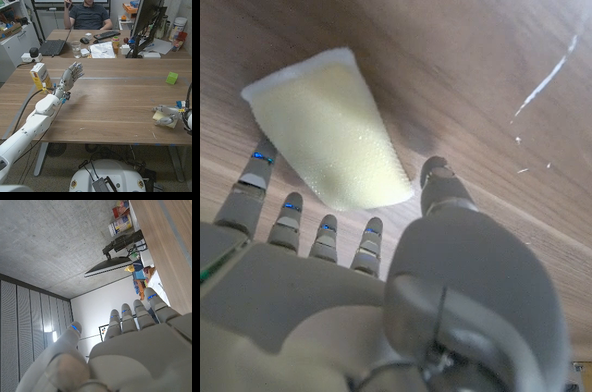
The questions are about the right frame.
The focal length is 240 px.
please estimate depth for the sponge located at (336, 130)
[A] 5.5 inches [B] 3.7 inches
[A]

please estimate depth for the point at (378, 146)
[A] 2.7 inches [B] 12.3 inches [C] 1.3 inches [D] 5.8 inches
[D]

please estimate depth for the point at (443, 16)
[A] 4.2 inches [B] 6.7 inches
[A]

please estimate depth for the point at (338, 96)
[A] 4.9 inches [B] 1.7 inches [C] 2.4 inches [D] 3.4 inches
[A]

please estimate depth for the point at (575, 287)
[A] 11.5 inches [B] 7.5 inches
[A]

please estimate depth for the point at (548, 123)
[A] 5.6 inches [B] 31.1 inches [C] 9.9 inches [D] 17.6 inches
[A]

